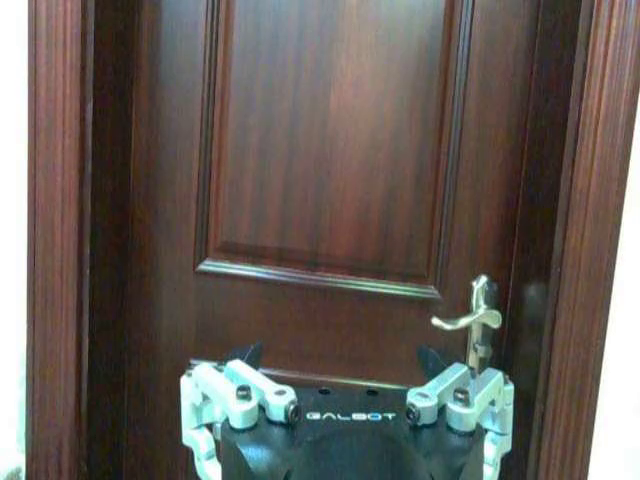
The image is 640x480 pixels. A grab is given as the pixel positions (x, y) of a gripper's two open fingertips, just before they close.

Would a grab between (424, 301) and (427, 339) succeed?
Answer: No

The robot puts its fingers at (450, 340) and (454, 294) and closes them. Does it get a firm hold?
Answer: Yes

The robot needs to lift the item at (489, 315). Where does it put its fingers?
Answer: [[452, 297], [469, 333]]

